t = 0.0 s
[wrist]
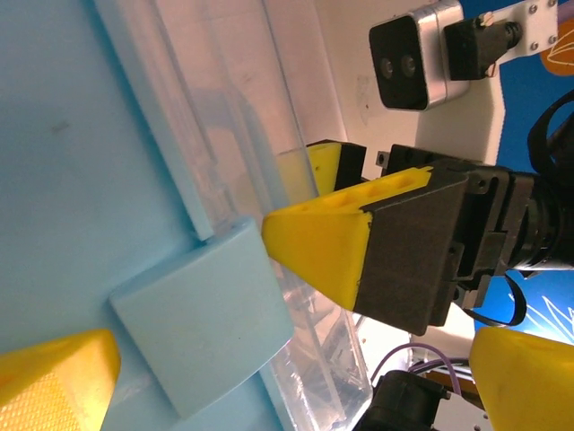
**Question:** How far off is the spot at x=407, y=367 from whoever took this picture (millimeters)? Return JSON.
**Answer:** {"answer_mm": 713}

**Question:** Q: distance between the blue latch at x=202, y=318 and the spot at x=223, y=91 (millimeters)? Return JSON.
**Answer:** {"answer_mm": 75}

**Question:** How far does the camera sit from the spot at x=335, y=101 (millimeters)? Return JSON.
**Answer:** {"answer_mm": 482}

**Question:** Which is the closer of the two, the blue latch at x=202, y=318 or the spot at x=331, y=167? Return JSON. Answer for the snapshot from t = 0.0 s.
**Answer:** {"answer": "blue latch at x=202, y=318"}

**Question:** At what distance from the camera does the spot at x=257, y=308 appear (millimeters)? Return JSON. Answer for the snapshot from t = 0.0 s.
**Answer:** {"answer_mm": 120}

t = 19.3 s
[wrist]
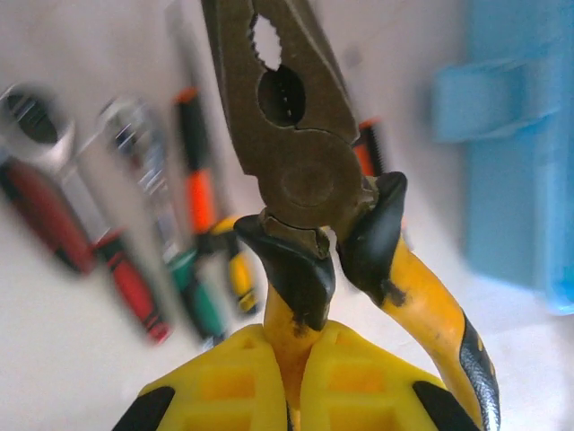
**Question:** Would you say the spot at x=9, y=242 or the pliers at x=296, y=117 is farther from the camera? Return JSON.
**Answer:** {"answer": "spot at x=9, y=242"}

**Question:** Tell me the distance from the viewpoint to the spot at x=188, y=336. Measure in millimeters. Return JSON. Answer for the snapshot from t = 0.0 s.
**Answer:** {"answer_mm": 112}

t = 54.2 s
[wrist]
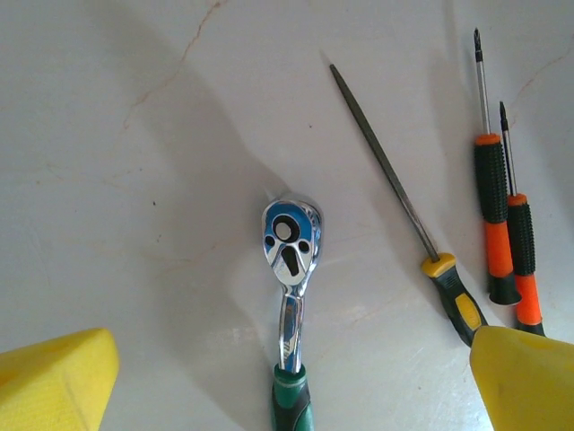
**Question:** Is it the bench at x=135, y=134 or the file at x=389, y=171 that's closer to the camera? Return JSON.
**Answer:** {"answer": "bench"}

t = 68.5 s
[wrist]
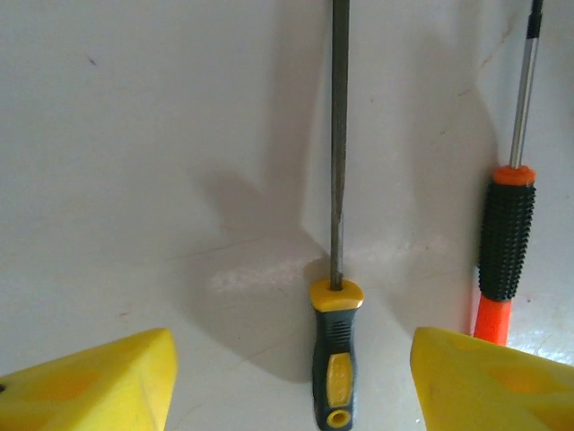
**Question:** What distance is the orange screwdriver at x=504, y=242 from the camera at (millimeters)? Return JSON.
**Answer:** {"answer_mm": 111}

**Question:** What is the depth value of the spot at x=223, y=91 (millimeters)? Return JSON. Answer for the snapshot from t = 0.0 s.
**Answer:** {"answer_mm": 118}

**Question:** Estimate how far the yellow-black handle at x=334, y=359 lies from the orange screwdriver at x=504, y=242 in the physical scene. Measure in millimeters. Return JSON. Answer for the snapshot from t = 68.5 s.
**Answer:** {"answer_mm": 67}

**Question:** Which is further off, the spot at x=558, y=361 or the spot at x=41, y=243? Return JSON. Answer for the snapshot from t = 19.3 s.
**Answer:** {"answer": "spot at x=558, y=361"}

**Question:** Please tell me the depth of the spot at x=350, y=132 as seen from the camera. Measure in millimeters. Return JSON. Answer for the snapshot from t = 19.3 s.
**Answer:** {"answer_mm": 67}

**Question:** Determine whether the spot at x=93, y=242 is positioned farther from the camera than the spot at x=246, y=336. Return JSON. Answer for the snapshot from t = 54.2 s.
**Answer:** {"answer": false}

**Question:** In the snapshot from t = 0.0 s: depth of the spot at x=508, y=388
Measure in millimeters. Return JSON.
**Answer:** {"answer_mm": 79}

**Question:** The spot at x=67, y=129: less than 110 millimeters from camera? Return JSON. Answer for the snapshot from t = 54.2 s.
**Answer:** {"answer": false}

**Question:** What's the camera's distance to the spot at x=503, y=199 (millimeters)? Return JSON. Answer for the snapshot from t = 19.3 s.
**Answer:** {"answer_mm": 234}

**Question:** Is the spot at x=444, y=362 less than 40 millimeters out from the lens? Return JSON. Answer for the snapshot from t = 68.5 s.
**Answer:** {"answer": false}

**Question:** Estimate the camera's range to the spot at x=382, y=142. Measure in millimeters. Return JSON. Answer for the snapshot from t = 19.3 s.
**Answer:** {"answer_mm": 246}

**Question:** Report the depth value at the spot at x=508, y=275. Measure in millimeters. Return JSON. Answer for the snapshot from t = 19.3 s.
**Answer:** {"answer_mm": 235}

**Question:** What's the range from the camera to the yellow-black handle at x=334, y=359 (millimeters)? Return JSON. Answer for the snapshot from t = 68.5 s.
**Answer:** {"answer_mm": 118}

